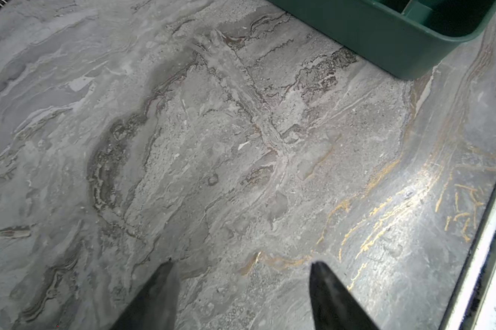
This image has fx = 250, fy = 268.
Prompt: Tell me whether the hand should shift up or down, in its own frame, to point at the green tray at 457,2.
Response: up

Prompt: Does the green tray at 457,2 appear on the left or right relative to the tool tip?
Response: right

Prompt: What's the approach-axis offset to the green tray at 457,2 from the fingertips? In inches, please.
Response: 10 in

